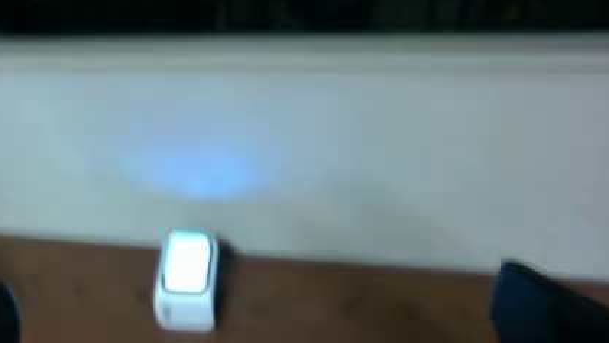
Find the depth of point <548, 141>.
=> 63.7cm or so.
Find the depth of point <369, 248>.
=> 78.8cm or so.
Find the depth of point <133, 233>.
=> 81.1cm or so.
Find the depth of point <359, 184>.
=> 70.3cm or so.
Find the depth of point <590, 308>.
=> 8.0cm or so.
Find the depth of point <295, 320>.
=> 72.7cm or so.
